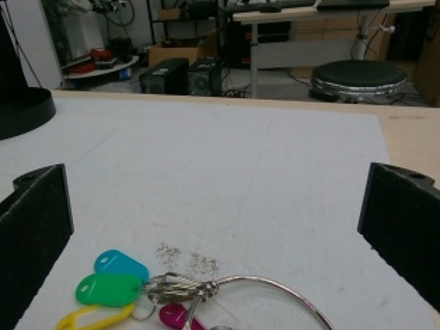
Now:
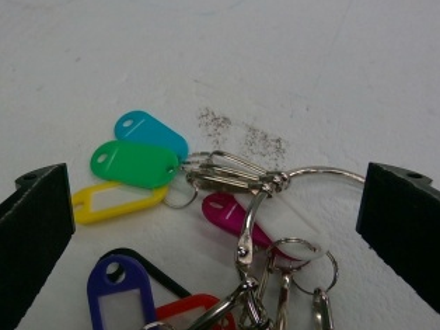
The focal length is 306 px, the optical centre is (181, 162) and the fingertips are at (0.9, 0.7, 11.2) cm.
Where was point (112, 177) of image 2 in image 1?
[92, 301]
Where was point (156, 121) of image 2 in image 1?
[125, 256]
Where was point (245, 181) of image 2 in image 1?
[188, 291]
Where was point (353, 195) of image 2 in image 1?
[267, 294]
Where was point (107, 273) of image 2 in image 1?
out of view
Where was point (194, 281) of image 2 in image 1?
out of view
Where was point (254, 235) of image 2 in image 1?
[193, 327]
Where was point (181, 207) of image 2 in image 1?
[144, 318]
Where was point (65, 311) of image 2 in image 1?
out of view
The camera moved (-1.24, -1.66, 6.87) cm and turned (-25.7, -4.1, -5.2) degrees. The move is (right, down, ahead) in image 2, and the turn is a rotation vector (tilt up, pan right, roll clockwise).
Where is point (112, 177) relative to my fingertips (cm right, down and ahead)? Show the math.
Same point in image 1: (92, 301)
Lens distortion: small
Without the rotation = (92, 301) rotated by (25.7, 4.1, 5.2) degrees = (117, 148)
Parallax in y = 148 − 177 = -29 px
Pixels from centre = 148 − 162 = -14 px
Depth = (focal length × move down − pixels from centre × move ahead) ÷ parallax = (306 × (-1.66) − (-14) × 6.87) ÷ (-29) = (-507.96 − (-96.18)) ÷ (-29) = -411.78 ÷ (-29) = 14.2 cm
Right of the camera = (x − centre x) × depth ÷ focal length = (112 − 181) × 14.2 ÷ 306 = -3.2 cm
Down from the camera = (y − centre y) × depth ÷ focal length = (177 − 162) × 14.2 ÷ 306 = 0.7 cm
Offset = (right, down, depth) − fingertips = (-3.2, 0.7, 14.2) − (0.9, 0.7, 11.2) = (-4.1, 0.0, 3.0) cm
Would closing now pinch that exact spot? no
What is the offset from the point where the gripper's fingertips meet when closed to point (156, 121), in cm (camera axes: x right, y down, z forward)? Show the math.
Same point in image 1: (125, 256)
Lens distortion: small
Without the rotation = (125, 256) rotated by (25.7, 4.1, 5.2) degrees = (147, 111)
Parallax in y = 111 − 121 = -10 px
Pixels from centre = 111 − 162 = -51 px
Depth = (focal length × move down − pixels from centre × move ahead) ÷ parallax = (306 × (-1.66) − (-51) × 6.87) ÷ (-10) = (-507.96 − (-350.37)) ÷ (-10) = -157.59 ÷ (-10) = 15.8 cm
Right of the camera = (x − centre x) × depth ÷ focal length = (156 − 181) × 15.8 ÷ 306 = -1.3 cm
Down from the camera = (y − centre y) × depth ÷ focal length = (121 − 162) × 15.8 ÷ 306 = -2.1 cm
Offset = (right, down, depth) − fingertips = (-1.3, -2.1, 15.8) − (0.9, 0.7, 11.2) = (-2.2, -2.8, 4.6) cm
Would closing now pinch that exact spot? no
